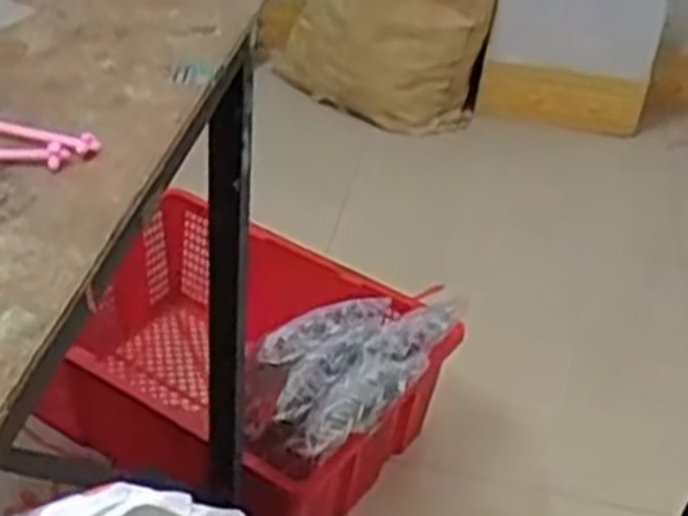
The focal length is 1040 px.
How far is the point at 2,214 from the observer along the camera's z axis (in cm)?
52.1

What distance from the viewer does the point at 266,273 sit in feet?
4.788

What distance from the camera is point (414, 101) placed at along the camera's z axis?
7.471ft

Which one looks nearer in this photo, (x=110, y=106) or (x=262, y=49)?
(x=110, y=106)

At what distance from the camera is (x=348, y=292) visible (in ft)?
4.689

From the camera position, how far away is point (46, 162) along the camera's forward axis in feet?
1.836

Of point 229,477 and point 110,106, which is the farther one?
point 229,477

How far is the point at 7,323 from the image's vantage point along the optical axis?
454 millimetres

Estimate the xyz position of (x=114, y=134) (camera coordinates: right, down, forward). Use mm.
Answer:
(-132, -71, 594)

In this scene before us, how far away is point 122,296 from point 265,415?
46.2 cm

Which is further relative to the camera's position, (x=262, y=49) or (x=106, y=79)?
(x=262, y=49)

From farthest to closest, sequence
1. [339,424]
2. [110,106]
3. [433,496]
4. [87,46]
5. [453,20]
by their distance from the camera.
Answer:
[453,20] > [433,496] > [339,424] > [87,46] > [110,106]

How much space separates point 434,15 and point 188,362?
3.427 ft

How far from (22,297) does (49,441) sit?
38.27 inches

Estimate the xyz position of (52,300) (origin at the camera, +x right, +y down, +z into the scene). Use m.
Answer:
(-0.133, 0.019, 0.468)

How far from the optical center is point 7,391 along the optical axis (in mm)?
418

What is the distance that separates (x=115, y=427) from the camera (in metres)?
1.306

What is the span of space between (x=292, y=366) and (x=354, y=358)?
88mm

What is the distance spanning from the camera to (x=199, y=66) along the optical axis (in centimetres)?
67.4

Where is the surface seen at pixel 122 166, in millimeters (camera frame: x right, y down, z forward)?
(-122, -50, 568)

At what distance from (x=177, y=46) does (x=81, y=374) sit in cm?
66.3

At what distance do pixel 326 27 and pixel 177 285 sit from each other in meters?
0.821

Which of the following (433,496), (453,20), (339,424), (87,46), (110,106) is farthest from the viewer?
(453,20)
